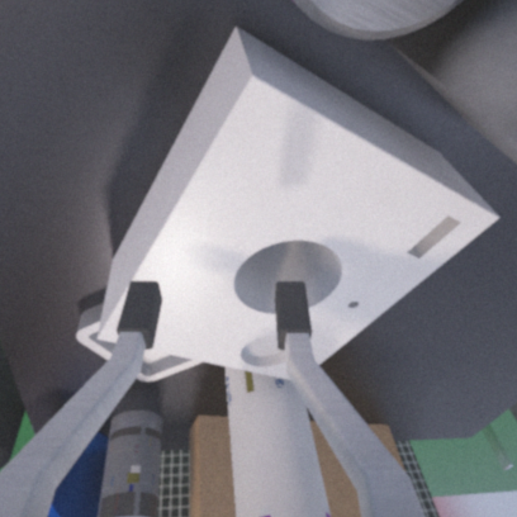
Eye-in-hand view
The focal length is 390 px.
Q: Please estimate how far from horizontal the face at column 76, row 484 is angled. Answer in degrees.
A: 90
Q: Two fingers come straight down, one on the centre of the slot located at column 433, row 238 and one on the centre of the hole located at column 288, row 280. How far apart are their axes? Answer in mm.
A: 69
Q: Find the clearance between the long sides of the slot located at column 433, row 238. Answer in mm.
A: 9
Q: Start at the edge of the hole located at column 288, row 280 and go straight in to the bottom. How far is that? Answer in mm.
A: 46
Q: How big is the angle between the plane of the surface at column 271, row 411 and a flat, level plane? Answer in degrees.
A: 90
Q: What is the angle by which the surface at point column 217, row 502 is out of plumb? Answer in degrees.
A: 0
